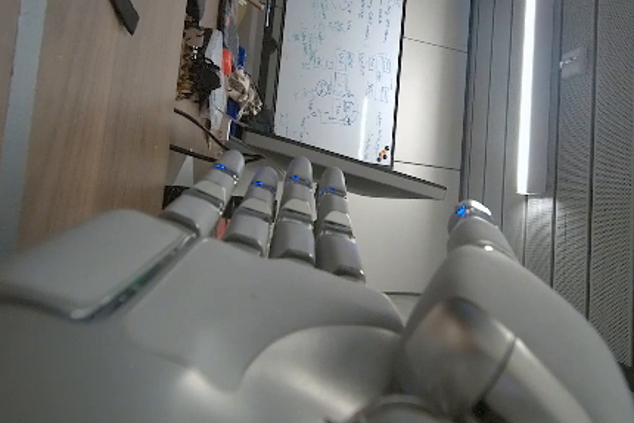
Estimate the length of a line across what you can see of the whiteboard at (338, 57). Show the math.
Actual span ~ 74.7 cm
Edges: (281, 52), (399, 64)
Span in the image = sqrt((399 - 281)**2 + (64 - 52)**2) = 119 px
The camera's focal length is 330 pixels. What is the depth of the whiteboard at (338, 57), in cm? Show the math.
Distance = focal length * actual span / span in the image = 330 * 74.7 / 119 = 207.2 cm
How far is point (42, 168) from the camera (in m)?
0.204
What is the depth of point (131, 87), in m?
0.315
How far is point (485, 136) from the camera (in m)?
2.249
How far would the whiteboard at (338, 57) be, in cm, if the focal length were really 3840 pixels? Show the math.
Distance = focal length * actual span / span in the image = 3840 * 74.7 / 119 = 2410.5 cm
